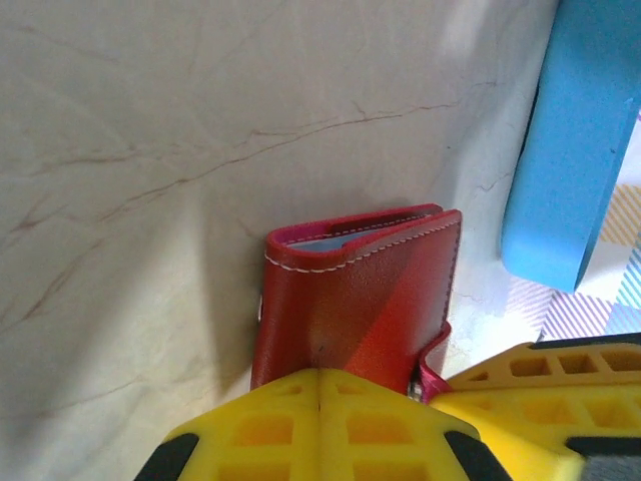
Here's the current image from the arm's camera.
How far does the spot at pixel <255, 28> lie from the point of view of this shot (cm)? 6.8cm.
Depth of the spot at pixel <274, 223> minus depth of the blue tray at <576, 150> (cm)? -11.3cm.
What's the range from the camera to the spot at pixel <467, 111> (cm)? 15.0cm.
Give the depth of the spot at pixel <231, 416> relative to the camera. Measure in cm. 6.9cm.
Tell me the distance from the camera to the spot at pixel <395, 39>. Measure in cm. 10.1cm.
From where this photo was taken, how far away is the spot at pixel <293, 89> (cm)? 7.9cm.
